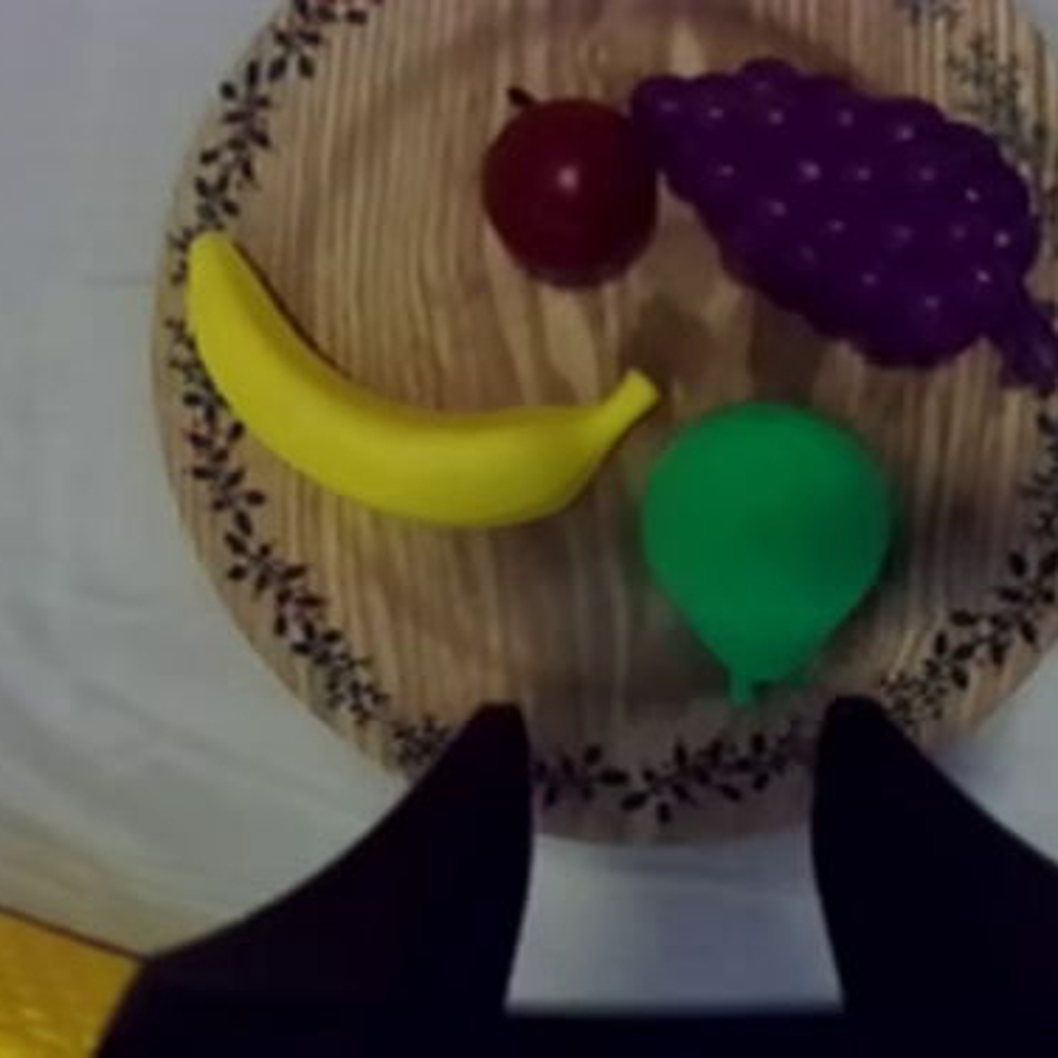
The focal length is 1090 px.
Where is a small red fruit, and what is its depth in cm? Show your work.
Pixel: (566, 181)
Edge pixels: (483, 181), (653, 203)
Size in pixels = √((653 - 483)² + (203 - 181)²) = 171 px
Actual size ≈ 5.0 cm
Distance = focal length × actual size / size in pixels = 1090 × 5.0 / 171 = 31.9 cm
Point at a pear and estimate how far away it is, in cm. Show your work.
Pixel: (766, 538)
Edge pixels: (697, 420), (837, 628)
Size in pixels = √((837 - 697)² + (628 - 420)²) = 251 px
Actual size ≈ 7.1 cm
Distance = focal length × actual size / size in pixels = 1090 × 7.1 / 251 = 30.8 cm
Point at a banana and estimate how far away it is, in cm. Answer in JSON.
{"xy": [389, 434], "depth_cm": 32.2}
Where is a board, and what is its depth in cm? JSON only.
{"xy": [361, 285], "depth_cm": 35.1}
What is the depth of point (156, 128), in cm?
35.0
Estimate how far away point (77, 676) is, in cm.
39.6
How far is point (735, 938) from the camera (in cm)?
37.6
